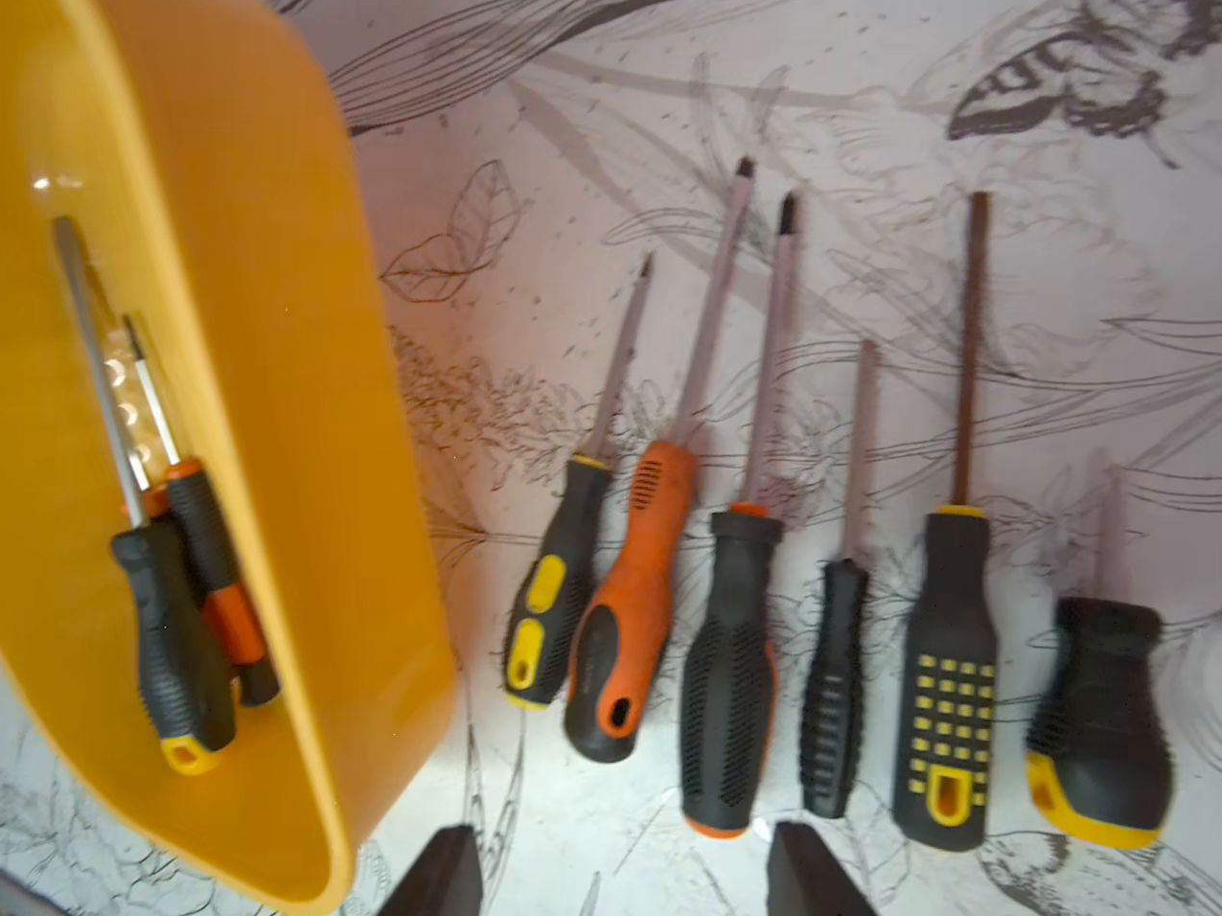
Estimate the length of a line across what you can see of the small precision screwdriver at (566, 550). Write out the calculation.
Physical size ≈ 14.4 cm
Edge pixels: (519, 703), (646, 295)
Apparent size = √((646 − 519)² + (703 − 295)²) = 427 px
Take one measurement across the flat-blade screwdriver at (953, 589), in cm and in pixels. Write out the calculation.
Physical size ≈ 19.1 cm
Edge pixels: (936, 847), (980, 191)
Apparent size = √((980 − 936)² + (847 − 191)²) = 657 px
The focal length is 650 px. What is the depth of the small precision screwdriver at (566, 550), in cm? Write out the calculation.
Distance = focal length × physical size ÷ apparent size = 650 × 14.4 ÷ 427 = 21.9 cm
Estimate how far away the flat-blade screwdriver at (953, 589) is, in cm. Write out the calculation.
Distance = focal length × physical size ÷ apparent size = 650 × 19.1 ÷ 657 = 18.9 cm
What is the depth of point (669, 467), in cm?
21.6
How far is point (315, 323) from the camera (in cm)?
14.9
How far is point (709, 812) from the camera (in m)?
0.200
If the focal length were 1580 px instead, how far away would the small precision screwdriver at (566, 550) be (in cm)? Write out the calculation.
Distance = focal length × physical size ÷ apparent size = 1580 × 14.4 ÷ 427 = 53.3 cm
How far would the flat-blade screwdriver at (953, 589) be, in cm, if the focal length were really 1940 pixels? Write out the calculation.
Distance = focal length × physical size ÷ apparent size = 1940 × 19.1 ÷ 657 = 56.4 cm
